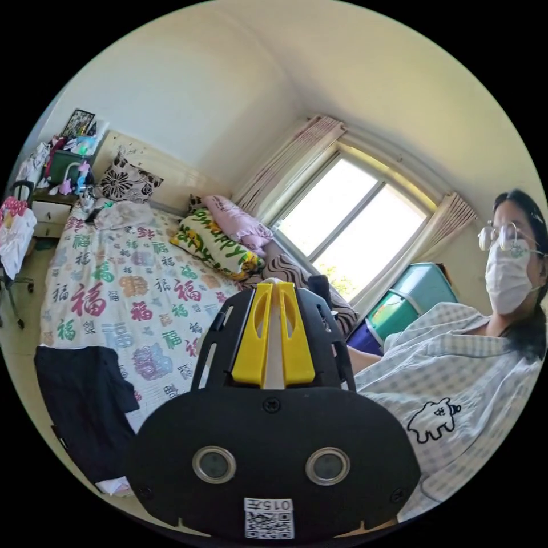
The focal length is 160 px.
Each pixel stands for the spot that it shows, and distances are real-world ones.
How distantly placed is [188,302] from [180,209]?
1.439 m

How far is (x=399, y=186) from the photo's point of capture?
159.6cm

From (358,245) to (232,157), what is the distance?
6.562ft

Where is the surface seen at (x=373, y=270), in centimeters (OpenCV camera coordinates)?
(119.3, -11.0, 174.9)

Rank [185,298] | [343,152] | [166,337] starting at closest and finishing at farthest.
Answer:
[166,337]
[185,298]
[343,152]

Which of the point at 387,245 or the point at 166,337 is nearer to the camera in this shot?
the point at 166,337

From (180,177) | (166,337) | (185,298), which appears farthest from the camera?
(180,177)

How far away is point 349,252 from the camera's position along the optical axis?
6.232 feet

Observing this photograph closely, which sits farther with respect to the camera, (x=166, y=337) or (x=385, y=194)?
(x=385, y=194)

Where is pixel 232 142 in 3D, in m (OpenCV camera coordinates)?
(-0.550, -1.731, 1.559)

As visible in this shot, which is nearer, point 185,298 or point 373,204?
point 185,298

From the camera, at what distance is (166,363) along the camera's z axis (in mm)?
558

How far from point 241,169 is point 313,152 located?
1037 millimetres

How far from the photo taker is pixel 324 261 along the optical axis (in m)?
2.018

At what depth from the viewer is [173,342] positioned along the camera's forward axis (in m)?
0.663

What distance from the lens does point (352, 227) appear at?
189.9 centimetres

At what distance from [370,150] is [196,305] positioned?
2777 millimetres

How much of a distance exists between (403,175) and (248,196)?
6.957ft

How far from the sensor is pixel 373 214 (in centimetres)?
179.6

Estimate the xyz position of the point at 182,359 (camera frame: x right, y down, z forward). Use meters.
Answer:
(-0.445, 0.386, 0.637)

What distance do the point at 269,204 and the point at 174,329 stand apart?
6.053 feet

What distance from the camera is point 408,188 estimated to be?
4.863 feet

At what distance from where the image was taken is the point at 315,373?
0.201 feet
